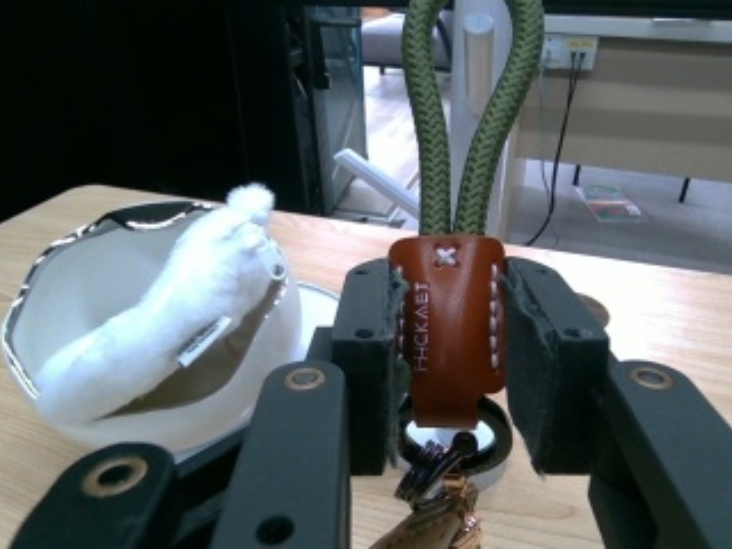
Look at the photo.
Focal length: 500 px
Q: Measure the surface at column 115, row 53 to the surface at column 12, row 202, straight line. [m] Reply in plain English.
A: My estimate is 0.411 m.
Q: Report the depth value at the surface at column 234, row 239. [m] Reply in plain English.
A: Approximately 0.222 m.
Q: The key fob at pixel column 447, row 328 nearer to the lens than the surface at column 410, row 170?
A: Yep.
